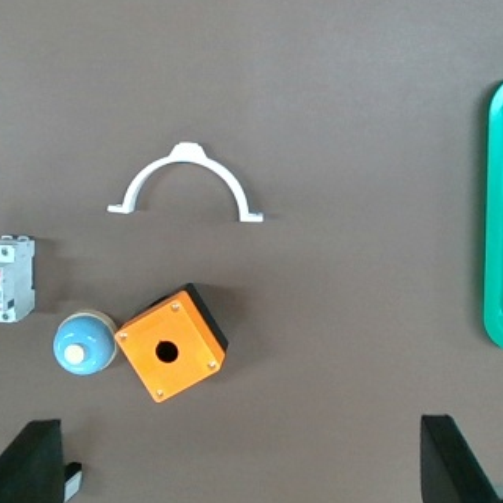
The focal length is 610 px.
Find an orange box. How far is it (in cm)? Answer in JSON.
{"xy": [175, 345], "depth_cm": 56.5}
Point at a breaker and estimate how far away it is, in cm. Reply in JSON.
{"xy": [0, 279], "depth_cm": 56.1}
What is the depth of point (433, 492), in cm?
13.6
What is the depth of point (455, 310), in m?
0.60
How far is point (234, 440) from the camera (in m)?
0.64
